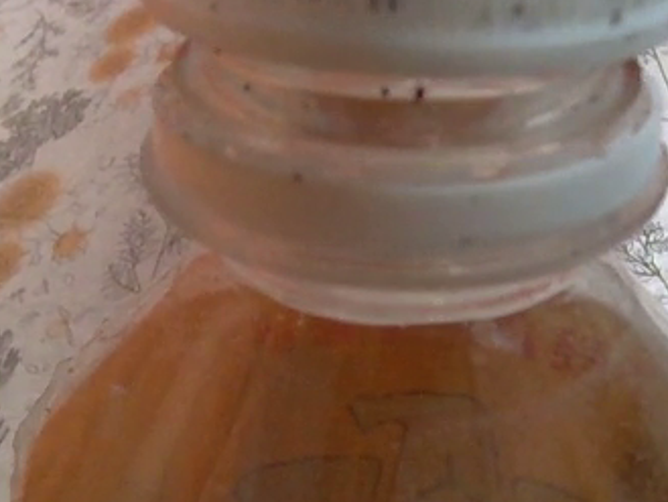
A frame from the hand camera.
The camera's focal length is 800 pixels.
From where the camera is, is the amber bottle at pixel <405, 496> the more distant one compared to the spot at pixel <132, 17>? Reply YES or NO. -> NO
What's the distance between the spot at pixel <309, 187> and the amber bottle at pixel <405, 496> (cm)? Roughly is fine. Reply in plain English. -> The distance separating the spot at pixel <309, 187> and the amber bottle at pixel <405, 496> is roughly 2 centimetres.
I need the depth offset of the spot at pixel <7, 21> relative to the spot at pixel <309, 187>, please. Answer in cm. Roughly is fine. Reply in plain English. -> The range offset of the spot at pixel <7, 21> beyond the spot at pixel <309, 187> is 49 centimetres.
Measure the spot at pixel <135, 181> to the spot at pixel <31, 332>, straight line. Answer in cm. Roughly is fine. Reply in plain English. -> The direct distance between the spot at pixel <135, 181> and the spot at pixel <31, 332> works out to 8 centimetres.
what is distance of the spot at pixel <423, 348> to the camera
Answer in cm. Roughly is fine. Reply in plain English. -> From the lens, the spot at pixel <423, 348> is about 6 centimetres away.
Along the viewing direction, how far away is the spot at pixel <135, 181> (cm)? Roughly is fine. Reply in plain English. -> The depth of the spot at pixel <135, 181> is 38 centimetres.
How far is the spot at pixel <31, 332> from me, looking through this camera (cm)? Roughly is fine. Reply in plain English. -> From the lens, the spot at pixel <31, 332> is about 33 centimetres away.
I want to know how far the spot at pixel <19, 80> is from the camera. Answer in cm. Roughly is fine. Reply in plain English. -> From where the picture was taken, the spot at pixel <19, 80> is about 49 centimetres away.
